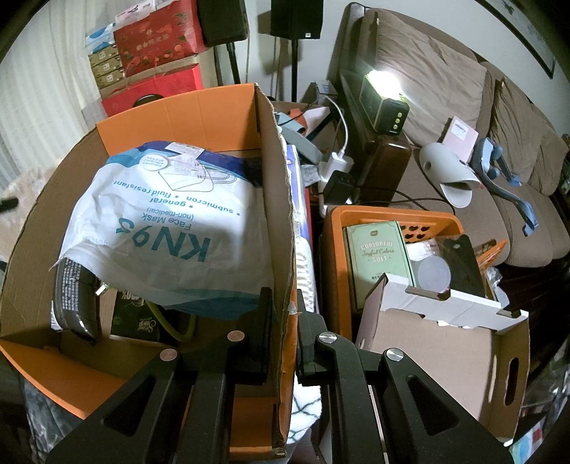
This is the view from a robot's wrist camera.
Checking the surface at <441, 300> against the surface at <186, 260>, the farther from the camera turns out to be the surface at <441, 300>.
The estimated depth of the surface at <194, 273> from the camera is 130 millimetres.
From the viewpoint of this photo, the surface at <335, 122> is 597 millimetres away.
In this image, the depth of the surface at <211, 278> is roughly 130 millimetres.
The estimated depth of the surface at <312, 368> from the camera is 65 millimetres.
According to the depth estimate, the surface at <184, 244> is 140 millimetres from the camera.
